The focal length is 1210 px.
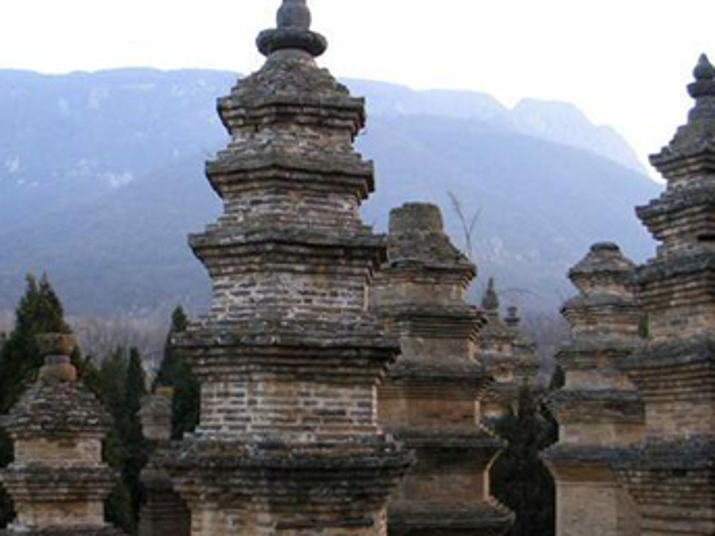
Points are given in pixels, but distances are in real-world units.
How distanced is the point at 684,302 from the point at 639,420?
8.77 metres

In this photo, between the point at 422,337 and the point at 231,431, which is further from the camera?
the point at 422,337

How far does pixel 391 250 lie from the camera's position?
61.5ft

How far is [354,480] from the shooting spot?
11027 mm

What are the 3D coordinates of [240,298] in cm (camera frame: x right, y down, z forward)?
(-111, 28, 1140)

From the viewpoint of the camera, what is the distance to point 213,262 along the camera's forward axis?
1162 cm

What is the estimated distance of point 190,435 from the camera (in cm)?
1146

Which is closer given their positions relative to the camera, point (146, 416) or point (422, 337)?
point (422, 337)

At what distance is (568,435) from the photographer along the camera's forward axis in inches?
916

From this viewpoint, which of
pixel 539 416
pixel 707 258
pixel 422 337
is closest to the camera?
pixel 707 258

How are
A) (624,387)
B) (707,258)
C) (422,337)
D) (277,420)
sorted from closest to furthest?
(277,420), (707,258), (422,337), (624,387)

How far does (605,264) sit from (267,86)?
12667mm

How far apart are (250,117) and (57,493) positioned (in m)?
6.32

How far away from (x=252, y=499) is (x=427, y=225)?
8972 millimetres

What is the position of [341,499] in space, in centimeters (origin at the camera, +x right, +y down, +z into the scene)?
(-14, 212, 1103)

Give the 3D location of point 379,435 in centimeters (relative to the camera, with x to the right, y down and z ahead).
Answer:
(21, 158, 1139)

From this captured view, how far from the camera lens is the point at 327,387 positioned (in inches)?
442

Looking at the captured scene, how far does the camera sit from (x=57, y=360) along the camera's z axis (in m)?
16.2

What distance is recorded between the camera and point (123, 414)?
38344 millimetres

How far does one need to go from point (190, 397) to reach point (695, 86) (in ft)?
85.2

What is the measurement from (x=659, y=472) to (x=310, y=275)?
206 inches

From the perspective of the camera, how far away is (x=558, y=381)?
3540 cm

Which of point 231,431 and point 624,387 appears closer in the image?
point 231,431
